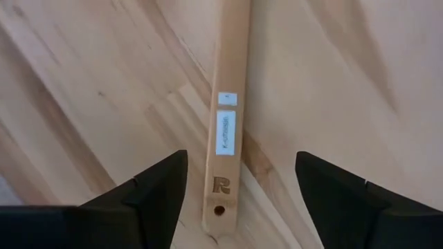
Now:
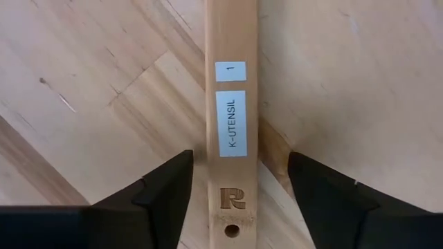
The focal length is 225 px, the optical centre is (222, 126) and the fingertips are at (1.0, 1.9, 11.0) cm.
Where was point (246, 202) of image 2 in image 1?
[231, 189]
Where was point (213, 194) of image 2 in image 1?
[208, 180]
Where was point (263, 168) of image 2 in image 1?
[244, 166]
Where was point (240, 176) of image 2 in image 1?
[228, 169]
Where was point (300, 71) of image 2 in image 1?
[269, 103]
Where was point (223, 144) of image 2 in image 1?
[219, 145]
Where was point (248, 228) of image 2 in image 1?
[231, 209]
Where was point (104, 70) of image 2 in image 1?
[144, 91]
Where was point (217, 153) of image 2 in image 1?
[214, 151]
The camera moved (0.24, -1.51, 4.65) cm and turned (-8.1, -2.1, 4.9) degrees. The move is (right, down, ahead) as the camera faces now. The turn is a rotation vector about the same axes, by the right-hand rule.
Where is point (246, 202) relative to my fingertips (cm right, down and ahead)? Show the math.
In image 1: (231, 189)
Lens distortion: small
With the camera's turn undone = (231, 189) rotated by (8.1, 2.1, -4.9) degrees = (243, 155)
Shift in y = 155 - 202 = -47 px
Pixels from centre = 155 - 126 = 29 px
Depth = (focal length × move down - pixels from centre × move ahead) / shift = (225 × (-1.51) - 29 × 4.65) / (-47) = (-339.75 - 134.85) / (-47) = -474.6 / (-47) = 10.1 cm
Right of the camera = (x - centre x) × depth / focal length = (246 - 222) × 10.1 / 225 = 1.1 cm
Down from the camera = (y - centre y) × depth / focal length = (202 - 126) × 10.1 / 225 = 3.4 cm
Offset = (right, down, depth) - fingertips = (1.1, 3.4, 10.1) - (1.0, 1.9, 11.0) = (0.1, 1.5, -0.9) cm
If I closed now, would that point be between the fingertips? maybe
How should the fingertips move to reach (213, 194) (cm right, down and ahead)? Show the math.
In image 1: (208, 180)
Lens distortion: small
With the camera's turn undone = (208, 180) rotated by (8.1, 2.1, -4.9) degrees = (220, 148)
Shift in y = 148 - 194 = -46 px
Pixels from centre = 148 - 126 = 22 px
Depth = (focal length × move down - pixels from centre × move ahead) / shift = (225 × (-1.51) - 22 × 4.65) / (-46) = (-339.75 - 102.3) / (-46) = -442.05 / (-46) = 9.6 cm
Right of the camera = (x - centre x) × depth / focal length = (213 - 222) × 9.6 / 225 = -0.4 cm
Down from the camera = (y - centre y) × depth / focal length = (194 - 126) × 9.6 / 225 = 2.9 cm
Offset = (right, down, depth) - fingertips = (-0.4, 2.9, 9.6) - (1.0, 1.9, 11.0) = (-1.4, 1.0, -1.4) cm
If I closed now, would that point be between the fingertips? yes
